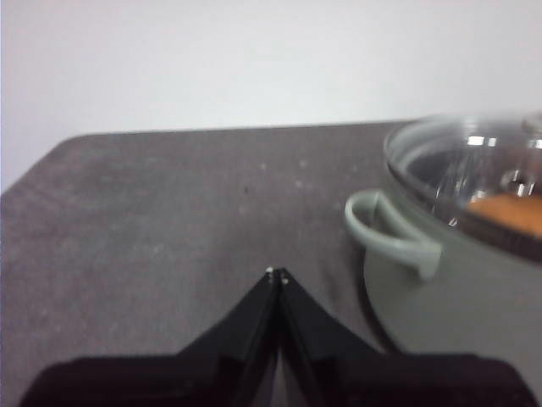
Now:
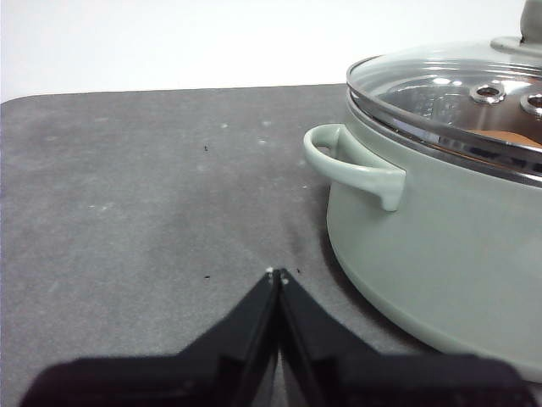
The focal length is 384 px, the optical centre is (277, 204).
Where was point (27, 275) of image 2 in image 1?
[89, 315]
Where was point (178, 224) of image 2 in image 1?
[222, 268]
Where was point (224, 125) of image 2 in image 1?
[264, 166]
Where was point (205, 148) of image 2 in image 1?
[246, 190]
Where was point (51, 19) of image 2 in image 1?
[108, 66]
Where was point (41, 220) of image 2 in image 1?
[101, 260]
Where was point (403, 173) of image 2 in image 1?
[438, 247]
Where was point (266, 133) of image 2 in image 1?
[303, 175]
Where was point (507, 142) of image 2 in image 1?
[536, 233]
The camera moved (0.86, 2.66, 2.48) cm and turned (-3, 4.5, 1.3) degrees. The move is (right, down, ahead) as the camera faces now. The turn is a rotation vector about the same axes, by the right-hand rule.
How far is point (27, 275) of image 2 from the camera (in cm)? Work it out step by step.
In image 1: (89, 315)
Lens distortion: small
Corrected for the turn = (89, 315) rotated by (3, -4.5, -1.3) degrees = (56, 302)
Disparity in x = 56 − 27 = 29 px
Pixels from centre = 56 − 277 = -221 px
Depth = (focal length × move right − pixels from centre × move ahead) ÷ disparity = (384 × 0.86 − (-221) × 2.48) ÷ 29 = (330.24 − (-548.08)) ÷ 29 = 878.32 ÷ 29 = 30.3 cm
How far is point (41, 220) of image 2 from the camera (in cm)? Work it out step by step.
In image 1: (101, 260)
Lens distortion: small
Corrected for the turn = (101, 260) rotated by (3, -4.5, -1.3) degrees = (66, 246)
Disparity in y = 246 − 220 = 26 px
Pixels from centre = 246 − 204 = 42 px
Depth = (focal length × move down − pixels from centre × move ahead) ÷ disparity = (384 × 2.66 − 42 × 2.48) ÷ 26 = (1021.44 − 104.16) ÷ 26 = 917.28 ÷ 26 = 35.3 cm
